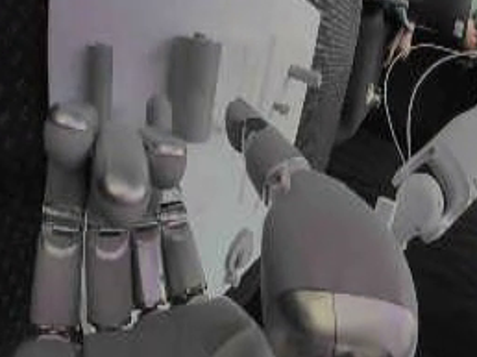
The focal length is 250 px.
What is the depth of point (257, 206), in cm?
38.3
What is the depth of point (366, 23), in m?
1.149
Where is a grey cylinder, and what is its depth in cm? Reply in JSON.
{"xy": [193, 60], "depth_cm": 17.1}
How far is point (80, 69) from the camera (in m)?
0.129
